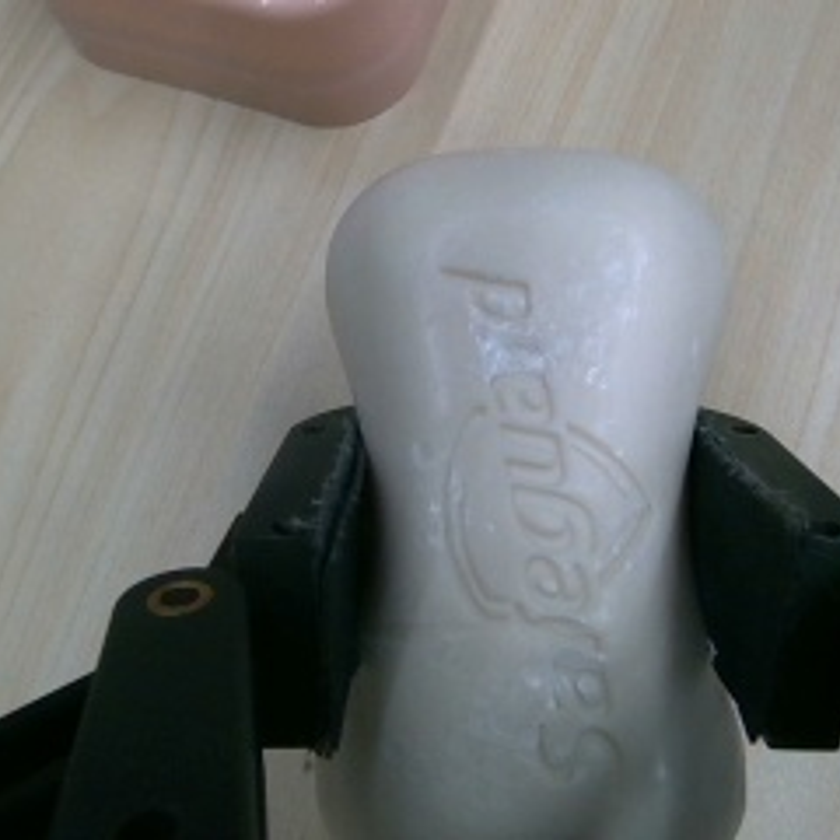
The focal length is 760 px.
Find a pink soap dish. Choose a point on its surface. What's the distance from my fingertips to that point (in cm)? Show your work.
Where the fingertips would meet: pixel (520, 470), depth ≈ 11.4 cm
Pink soap dish: pixel (309, 61), depth ≈ 14.4 cm
Ahead = object depth - fingertip depth = 14.4 - 11.4 = 3.0 cm
Right of the fingertips ≈ -3.7 cm
Down from the fingertips ≈ -7.6 cm
Total distance = √(ahead² + right² + down²) = √(3.0² + (-3.7)² + (-7.6)²) = 9.0 cm
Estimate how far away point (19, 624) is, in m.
0.15
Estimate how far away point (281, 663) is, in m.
0.07
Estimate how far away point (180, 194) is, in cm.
16.3
